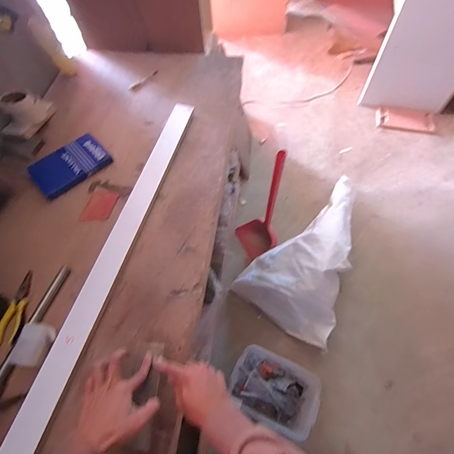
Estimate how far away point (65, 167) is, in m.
0.842
